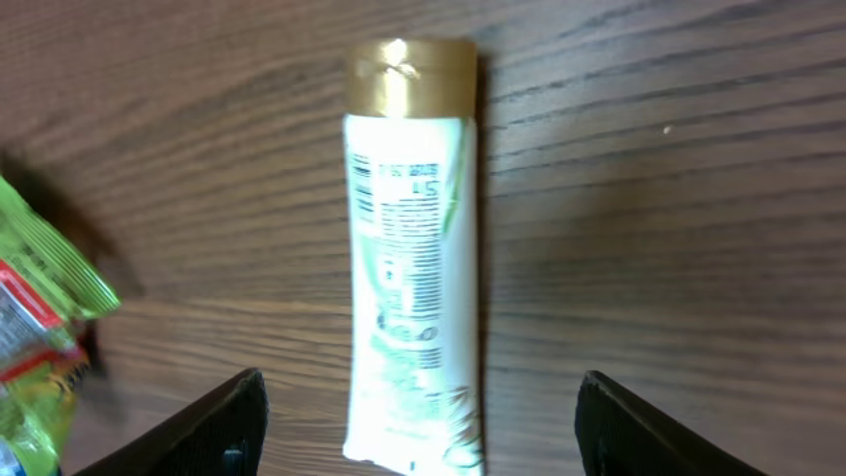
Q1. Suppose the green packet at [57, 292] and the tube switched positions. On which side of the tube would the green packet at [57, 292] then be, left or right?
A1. right

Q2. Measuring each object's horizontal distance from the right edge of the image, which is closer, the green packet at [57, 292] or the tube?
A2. the tube

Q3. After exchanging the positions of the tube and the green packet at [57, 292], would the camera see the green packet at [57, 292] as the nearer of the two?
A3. yes

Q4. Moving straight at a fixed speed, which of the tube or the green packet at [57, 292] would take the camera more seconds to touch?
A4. the green packet

